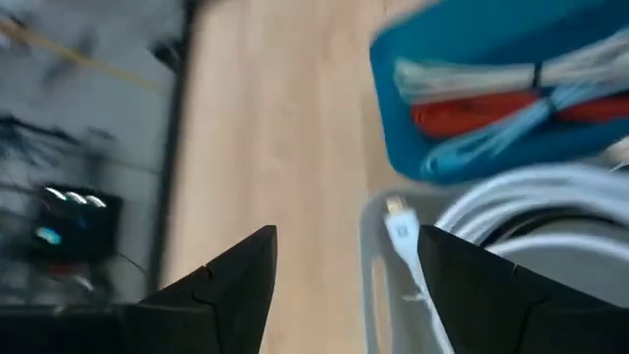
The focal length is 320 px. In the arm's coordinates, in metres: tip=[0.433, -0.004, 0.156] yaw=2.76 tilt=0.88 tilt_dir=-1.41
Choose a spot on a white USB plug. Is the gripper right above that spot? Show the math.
White USB plug: pixel (400, 228)
Where the gripper would land: (444, 272)
Error right in the image ≈ -0.008 m
Error up in the image ≈ 0.020 m
Image right, in the arm's axes = (cos(yaw), sin(yaw)) = (cos(2.76), sin(2.76)) = (-0.928, 0.372)
Image up, in the arm's axes = (-sin(yaw), cos(yaw)) = (-0.372, -0.928)
Move = error right · image right + error up · image up = -0.008 · (-0.928, 0.372) + 0.020 · (-0.372, -0.928) = (0.000, -0.022) m
New position = tip + move = (0.433, -0.004) + (0.000, -0.022) = (0.433, -0.026) m
Length of the move = √(0.000² + (-0.022)²) = 0.022 m
Lined up (within 0.02 m)? 0.022 ≥ 0.02, so no
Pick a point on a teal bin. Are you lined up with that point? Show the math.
Teal bin: pixel (473, 54)
Where the gripper would land: (444, 272)
Error right in the image ≈ 0.050 m
Error up in the image ≈ 0.158 m
Image right, in the arm's axes = (cos(yaw), sin(yaw)) = (cos(2.76), sin(2.76)) = (-0.928, 0.372)
Image up, in the arm's axes = (-sin(yaw), cos(yaw)) = (-0.372, -0.928)
Move = error right · image right + error up · image up = 0.050 · (-0.928, 0.372) + 0.158 · (-0.372, -0.928) = (-0.105, -0.128) m
New position = tip + move = (0.433, -0.004) + (-0.105, -0.128) = (0.328, -0.132) m
Length of the move = √((-0.105)² + (-0.128)²) = 0.166 m
Lined up (within 0.02 m)? 0.166 ≥ 0.02, so no
